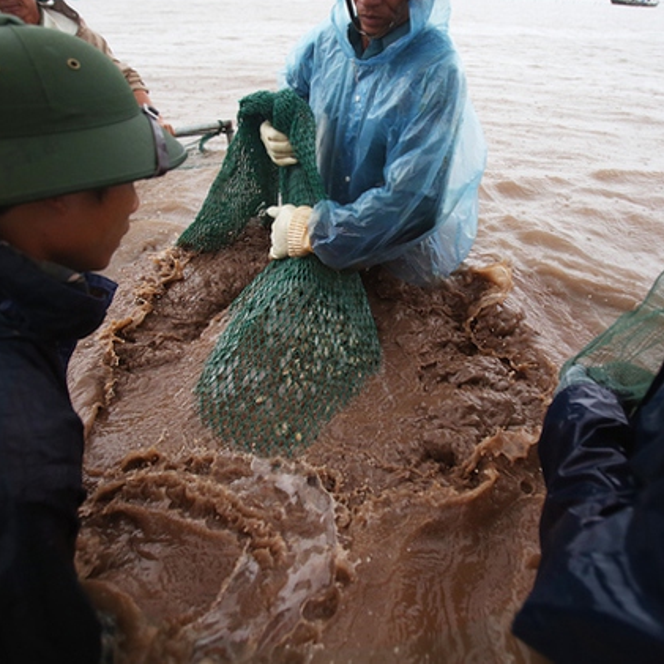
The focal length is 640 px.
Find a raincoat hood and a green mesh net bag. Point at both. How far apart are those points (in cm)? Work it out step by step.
Raincoat hood: pixel (417, 7), depth ≈ 123.3 cm
Green mesh net bag: pixel (283, 305), depth ≈ 120.1 cm
Offset in the image plane ≈ 62.5 cm
Depth offset = 123.3 - 120.1 = 3.2 cm
Straight-line distance = √(offset in the image plane² + depth offset²) = √(62.5² + 3.2²) = 62.6 cm
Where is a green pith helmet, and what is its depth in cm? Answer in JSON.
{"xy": [8, 125], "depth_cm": 64.5}
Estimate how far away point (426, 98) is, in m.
1.217
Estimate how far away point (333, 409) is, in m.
1.185
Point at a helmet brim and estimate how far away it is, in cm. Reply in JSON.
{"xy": [7, 167], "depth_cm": 64.3}
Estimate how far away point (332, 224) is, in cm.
120.5
